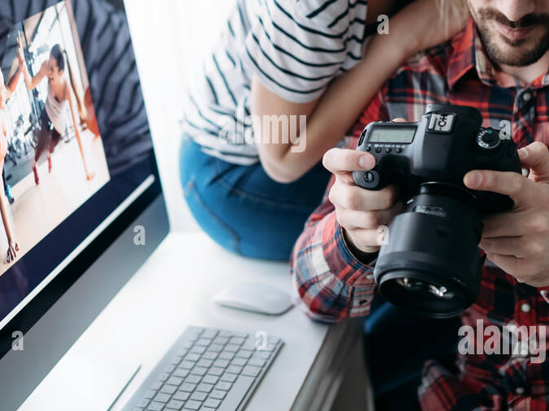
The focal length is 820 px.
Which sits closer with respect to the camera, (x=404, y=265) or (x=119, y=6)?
(x=404, y=265)

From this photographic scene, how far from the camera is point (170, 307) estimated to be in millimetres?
1223

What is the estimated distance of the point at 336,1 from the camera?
1.18 meters

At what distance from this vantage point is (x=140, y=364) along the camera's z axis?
3.57ft

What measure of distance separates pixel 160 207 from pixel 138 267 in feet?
0.37

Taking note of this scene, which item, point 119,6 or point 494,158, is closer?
point 494,158

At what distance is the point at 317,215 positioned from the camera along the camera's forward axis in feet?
4.03

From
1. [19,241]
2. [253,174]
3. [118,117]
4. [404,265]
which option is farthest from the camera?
[253,174]

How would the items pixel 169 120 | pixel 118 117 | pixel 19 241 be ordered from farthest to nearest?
pixel 169 120 → pixel 118 117 → pixel 19 241

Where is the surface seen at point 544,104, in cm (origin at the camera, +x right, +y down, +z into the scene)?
(37, -14, 111)

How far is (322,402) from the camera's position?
1.13 meters

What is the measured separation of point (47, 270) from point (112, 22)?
0.37 metres

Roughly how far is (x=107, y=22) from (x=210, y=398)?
51 centimetres

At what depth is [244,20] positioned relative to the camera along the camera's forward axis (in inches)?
55.7

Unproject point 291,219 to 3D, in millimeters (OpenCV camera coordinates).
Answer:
(28, 23, 1390)

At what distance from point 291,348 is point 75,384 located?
28cm

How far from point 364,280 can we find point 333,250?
58 mm

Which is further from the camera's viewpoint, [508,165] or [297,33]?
[297,33]

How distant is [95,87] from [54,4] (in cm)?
14

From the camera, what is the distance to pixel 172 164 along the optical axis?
2.13 m

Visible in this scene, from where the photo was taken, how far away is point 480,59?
1.14 metres

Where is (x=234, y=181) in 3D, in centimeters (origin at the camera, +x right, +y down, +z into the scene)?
(-7, -4, 146)

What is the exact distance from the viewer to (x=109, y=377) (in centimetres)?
106
